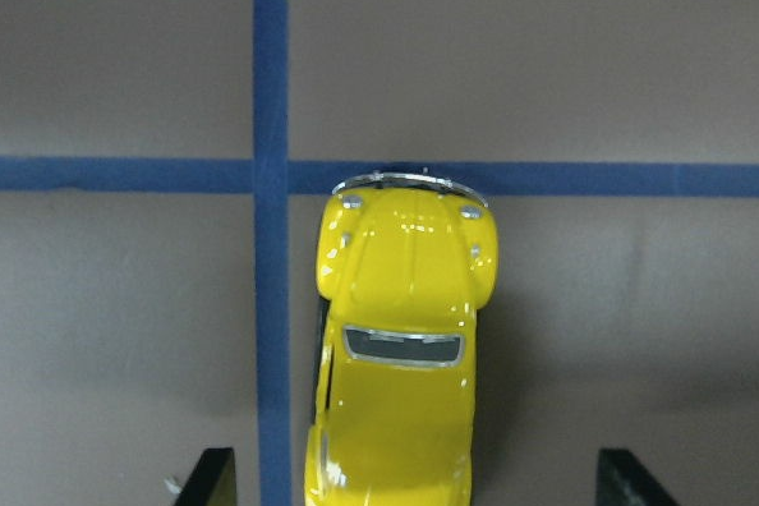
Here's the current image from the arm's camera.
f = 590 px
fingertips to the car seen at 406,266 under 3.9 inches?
Yes
